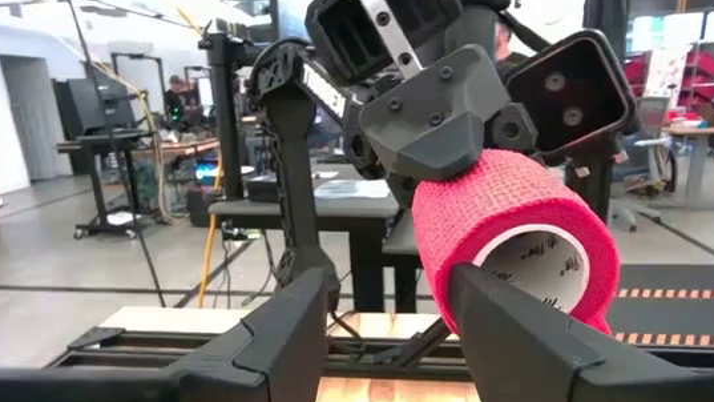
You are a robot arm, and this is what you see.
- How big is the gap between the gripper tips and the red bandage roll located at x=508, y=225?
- It's 32 mm.
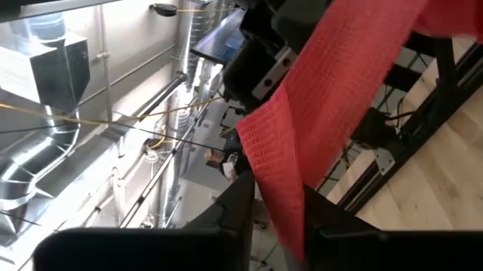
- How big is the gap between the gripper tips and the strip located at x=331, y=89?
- It's 48 mm.
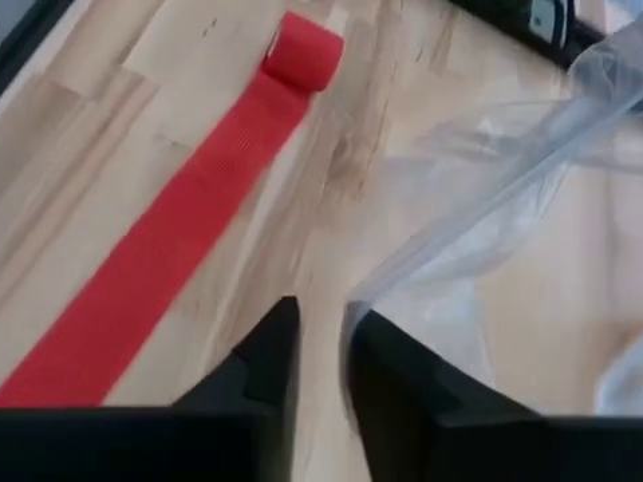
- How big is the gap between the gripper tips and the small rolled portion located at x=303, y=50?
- It's 272 mm.
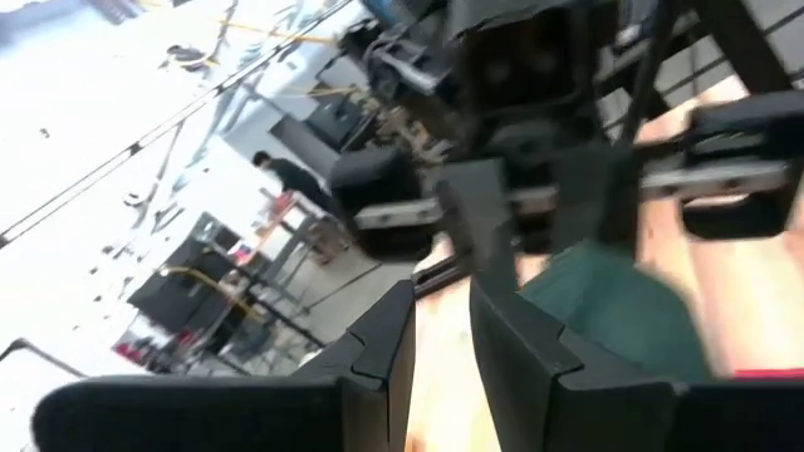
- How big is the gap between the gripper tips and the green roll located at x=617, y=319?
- It's 42 mm.
